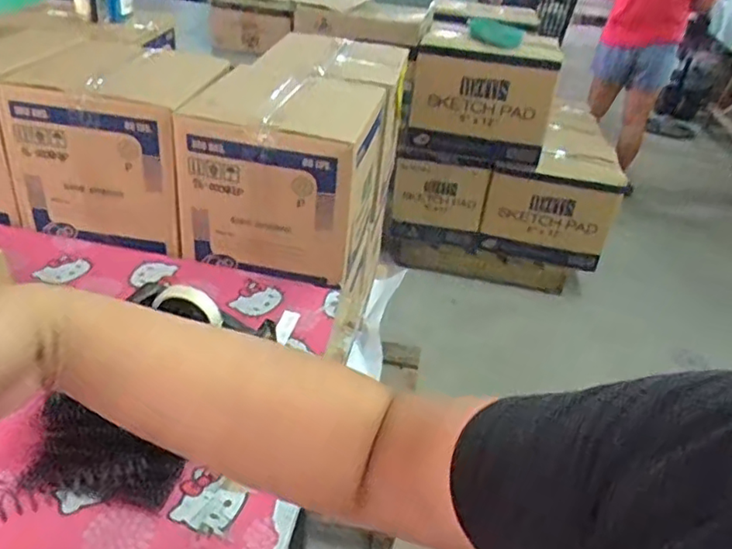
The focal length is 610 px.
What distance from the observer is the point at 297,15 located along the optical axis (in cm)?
178.5

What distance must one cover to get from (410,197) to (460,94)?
0.430 meters

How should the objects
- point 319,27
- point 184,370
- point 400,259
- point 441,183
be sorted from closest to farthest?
point 184,370, point 319,27, point 441,183, point 400,259

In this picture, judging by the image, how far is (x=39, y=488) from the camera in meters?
0.645

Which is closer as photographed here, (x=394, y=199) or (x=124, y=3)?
(x=124, y=3)

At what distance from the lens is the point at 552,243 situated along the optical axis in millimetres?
2226

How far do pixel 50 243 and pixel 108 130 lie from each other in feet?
0.748

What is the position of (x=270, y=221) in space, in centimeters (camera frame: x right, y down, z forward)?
(-15.0, -8.3, 95.5)

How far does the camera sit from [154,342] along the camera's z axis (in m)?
0.332

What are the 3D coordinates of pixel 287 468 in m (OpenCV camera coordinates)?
(-0.046, 0.114, 0.358)

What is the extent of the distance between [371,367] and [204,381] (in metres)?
1.063

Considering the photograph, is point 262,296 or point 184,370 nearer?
point 184,370

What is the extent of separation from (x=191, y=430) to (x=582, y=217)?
6.841 ft

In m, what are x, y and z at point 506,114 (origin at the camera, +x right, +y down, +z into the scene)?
(0.456, -0.519, 1.981)

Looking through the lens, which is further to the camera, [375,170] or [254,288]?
[375,170]

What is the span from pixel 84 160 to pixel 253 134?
27.9 centimetres

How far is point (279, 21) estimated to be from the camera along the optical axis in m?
1.820

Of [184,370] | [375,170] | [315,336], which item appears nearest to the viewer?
[184,370]

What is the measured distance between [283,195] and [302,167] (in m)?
0.053

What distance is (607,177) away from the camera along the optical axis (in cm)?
222.1

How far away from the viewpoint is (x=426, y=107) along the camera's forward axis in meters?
1.879

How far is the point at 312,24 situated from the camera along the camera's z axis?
1.801 metres

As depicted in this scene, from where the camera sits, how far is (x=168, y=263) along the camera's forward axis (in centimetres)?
100.5
